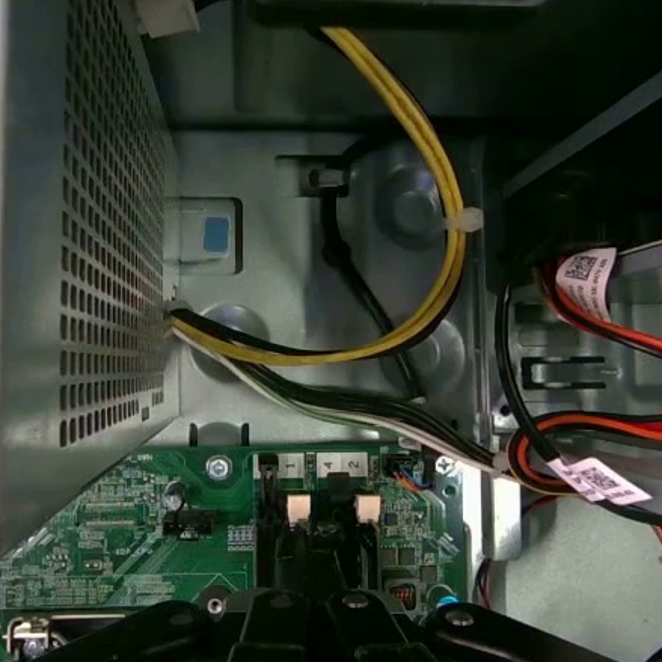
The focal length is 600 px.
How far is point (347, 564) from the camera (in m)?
0.178
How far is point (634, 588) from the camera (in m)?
0.213
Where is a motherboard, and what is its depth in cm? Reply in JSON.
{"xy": [165, 530], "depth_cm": 18.7}
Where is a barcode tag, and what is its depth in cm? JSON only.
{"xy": [582, 275], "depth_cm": 14.1}
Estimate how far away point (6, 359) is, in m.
0.054
